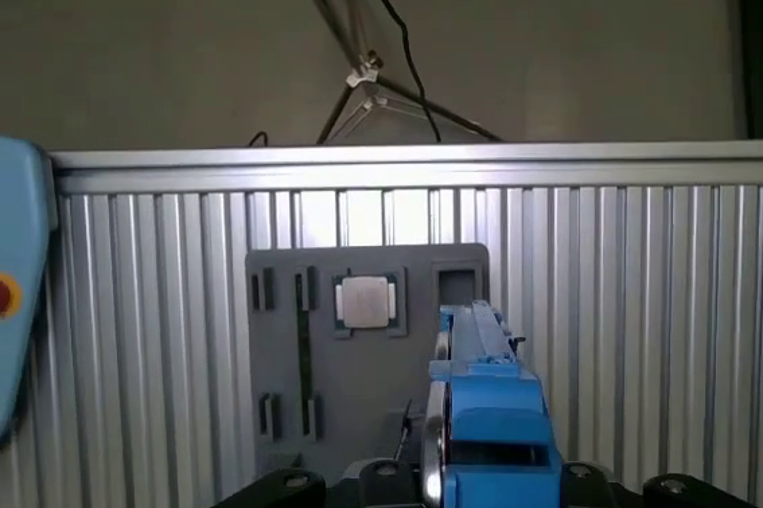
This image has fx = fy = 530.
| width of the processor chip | 0.050 metres |
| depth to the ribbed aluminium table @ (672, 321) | 0.456 metres |
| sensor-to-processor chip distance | 0.435 metres |
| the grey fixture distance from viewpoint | 0.453 metres |
